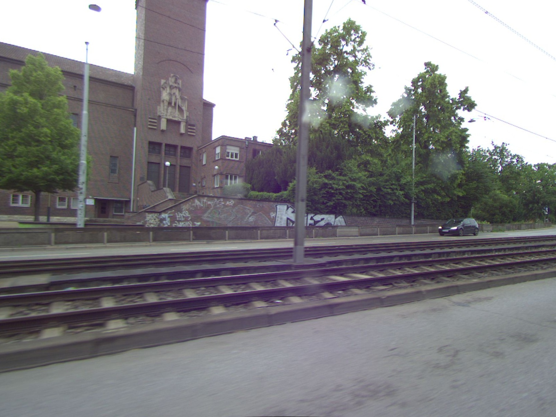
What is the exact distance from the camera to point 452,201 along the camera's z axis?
34886mm

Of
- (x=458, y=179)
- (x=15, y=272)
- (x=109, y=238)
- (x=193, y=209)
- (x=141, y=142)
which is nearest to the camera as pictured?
(x=15, y=272)

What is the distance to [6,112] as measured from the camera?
75.2 ft

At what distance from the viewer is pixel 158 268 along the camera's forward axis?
714 cm

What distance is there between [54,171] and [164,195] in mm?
7665

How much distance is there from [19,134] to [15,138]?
740 millimetres

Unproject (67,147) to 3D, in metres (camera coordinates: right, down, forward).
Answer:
(-14.72, -4.14, 24.37)

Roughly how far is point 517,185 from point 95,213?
73803mm

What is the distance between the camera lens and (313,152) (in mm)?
27879

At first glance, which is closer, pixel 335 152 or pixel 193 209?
pixel 193 209

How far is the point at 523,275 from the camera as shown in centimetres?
764

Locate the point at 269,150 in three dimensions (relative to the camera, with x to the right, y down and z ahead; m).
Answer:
(-0.85, -5.68, 35.31)

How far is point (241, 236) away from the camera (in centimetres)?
2097

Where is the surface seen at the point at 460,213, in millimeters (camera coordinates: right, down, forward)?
(19525, 566, 36181)

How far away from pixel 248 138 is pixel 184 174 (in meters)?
10.9

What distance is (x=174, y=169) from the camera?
1710 inches

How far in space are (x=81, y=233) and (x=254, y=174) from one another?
2004 centimetres

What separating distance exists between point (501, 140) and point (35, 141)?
77.1 meters

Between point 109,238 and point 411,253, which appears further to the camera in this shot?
point 109,238

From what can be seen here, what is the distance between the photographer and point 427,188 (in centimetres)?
3294

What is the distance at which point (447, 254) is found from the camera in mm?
10403

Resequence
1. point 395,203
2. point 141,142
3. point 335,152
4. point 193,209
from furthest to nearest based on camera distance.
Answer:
1. point 141,142
2. point 395,203
3. point 335,152
4. point 193,209

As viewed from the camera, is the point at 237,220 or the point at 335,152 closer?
the point at 237,220
